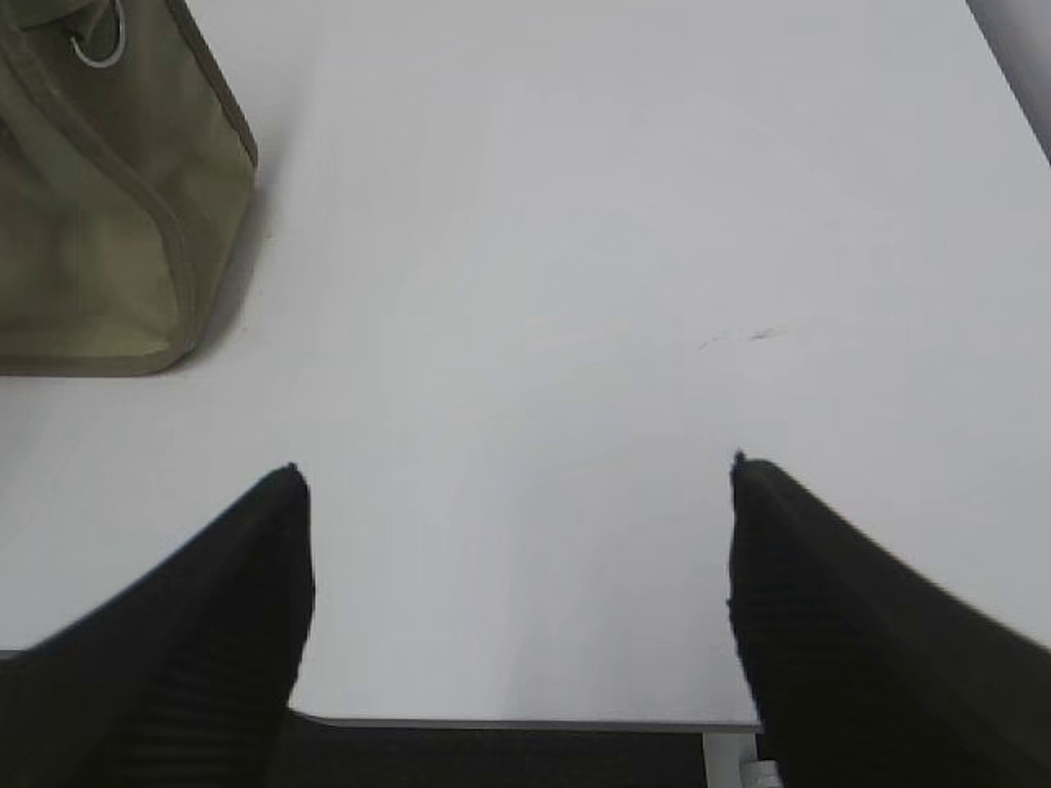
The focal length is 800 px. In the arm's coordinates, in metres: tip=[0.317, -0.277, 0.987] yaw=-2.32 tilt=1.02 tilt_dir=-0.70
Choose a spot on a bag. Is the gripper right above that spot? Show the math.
Bag: pixel (128, 146)
Where the gripper would land: (562, 750)
Error right in the image ≈ -0.175 m
Error up in the image ≈ 0.231 m
Image right, in the arm's axes = (cos(yaw), sin(yaw)) = (cos(-2.32), sin(-2.32)) = (-0.681, -0.732)
Image up, in the arm's axes = (-sin(yaw), cos(yaw)) = (0.732, -0.681)
Move = error right × image right + error up × image up = -0.175 × (-0.681, -0.732) + 0.231 × (0.732, -0.681) = (0.288, -0.029) m
Target = tip + move = (0.317, -0.277) + (0.288, -0.029) = (0.605, -0.306) m
Length of the move = √(0.288² + (-0.029)²) = 0.289 m
Lined up (within 0.02 m)? 0.289 ≥ 0.02, so no
